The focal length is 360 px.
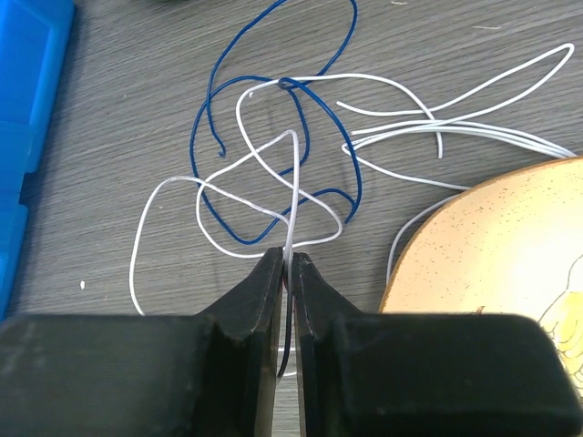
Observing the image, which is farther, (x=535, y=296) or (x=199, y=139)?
(x=199, y=139)

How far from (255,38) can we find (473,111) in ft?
0.43

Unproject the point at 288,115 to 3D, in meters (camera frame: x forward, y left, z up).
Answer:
(0.206, 0.003, 0.060)

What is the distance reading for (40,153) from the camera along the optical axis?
0.24 m

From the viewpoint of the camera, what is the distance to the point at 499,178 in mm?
149

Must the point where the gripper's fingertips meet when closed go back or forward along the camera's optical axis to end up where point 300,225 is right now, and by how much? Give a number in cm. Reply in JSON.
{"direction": "forward", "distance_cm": 5.2}

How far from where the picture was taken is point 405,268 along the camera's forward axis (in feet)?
0.53

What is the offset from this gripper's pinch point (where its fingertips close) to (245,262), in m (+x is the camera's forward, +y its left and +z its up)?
(0.061, 0.025, -0.008)

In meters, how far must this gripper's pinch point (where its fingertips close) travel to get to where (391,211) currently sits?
0.07

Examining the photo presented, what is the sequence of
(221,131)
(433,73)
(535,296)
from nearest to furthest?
(535,296)
(433,73)
(221,131)

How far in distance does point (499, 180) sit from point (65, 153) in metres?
0.27

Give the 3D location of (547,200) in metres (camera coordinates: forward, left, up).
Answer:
(0.150, -0.108, 0.007)

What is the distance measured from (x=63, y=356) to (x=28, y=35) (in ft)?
0.84

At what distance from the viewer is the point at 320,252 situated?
0.650 feet

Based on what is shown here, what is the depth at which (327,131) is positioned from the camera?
0.655ft

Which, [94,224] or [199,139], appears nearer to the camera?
[199,139]

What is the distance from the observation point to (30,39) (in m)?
0.21

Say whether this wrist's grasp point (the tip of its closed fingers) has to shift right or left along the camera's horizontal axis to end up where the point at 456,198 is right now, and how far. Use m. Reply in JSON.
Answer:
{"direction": "right", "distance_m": 0.074}

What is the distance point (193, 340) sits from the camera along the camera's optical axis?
39 mm

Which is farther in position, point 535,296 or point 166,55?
point 166,55

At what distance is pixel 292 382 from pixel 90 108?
22.5 centimetres

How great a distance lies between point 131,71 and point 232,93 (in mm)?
79

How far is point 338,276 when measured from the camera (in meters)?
0.20

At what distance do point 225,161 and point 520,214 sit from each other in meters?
0.16

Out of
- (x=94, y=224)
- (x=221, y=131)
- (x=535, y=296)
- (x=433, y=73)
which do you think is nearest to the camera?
(x=535, y=296)

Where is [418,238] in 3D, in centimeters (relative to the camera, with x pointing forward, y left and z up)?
(15.9, -5.6, -0.9)

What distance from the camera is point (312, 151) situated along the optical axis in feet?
0.66
